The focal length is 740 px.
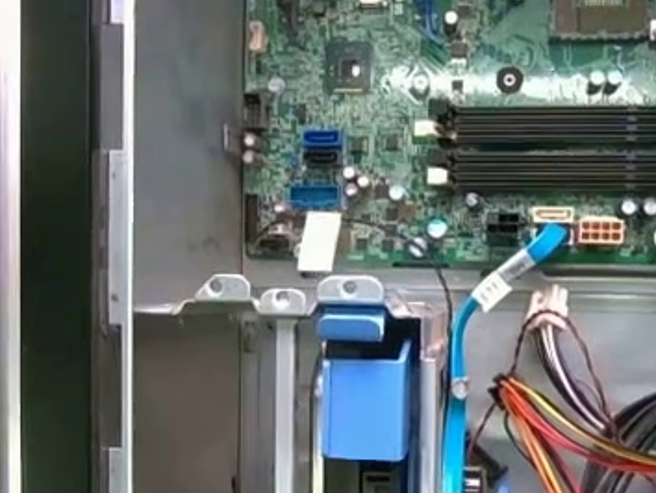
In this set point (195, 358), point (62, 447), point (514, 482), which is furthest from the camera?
point (514, 482)

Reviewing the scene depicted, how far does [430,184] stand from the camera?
32.7cm

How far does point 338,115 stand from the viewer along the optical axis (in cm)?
33.9

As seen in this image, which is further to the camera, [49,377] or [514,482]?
[514,482]

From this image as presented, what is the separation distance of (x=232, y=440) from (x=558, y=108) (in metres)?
0.208

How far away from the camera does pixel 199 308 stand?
21.5 cm

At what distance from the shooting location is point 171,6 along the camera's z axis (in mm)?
282

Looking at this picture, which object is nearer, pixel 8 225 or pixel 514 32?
pixel 514 32

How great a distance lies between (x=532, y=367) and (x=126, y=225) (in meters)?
0.201

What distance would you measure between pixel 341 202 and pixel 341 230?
0.041ft

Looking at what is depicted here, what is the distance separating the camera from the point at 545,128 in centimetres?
31.4

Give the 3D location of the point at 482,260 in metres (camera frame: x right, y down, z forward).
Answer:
(0.069, 0.006, 0.321)

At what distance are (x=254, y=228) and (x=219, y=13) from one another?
0.092 m

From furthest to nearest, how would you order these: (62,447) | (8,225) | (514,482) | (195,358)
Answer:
(8,225), (514,482), (195,358), (62,447)

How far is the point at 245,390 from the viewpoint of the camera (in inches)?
13.92

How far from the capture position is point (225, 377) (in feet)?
1.091

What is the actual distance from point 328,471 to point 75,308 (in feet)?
0.253

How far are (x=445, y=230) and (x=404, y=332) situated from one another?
131mm

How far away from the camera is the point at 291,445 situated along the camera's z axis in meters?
0.194

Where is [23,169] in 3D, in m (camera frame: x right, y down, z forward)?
(-0.076, -0.019, 0.194)

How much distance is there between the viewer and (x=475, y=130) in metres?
0.319

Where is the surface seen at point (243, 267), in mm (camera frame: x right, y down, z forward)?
(-39, 11, 352)
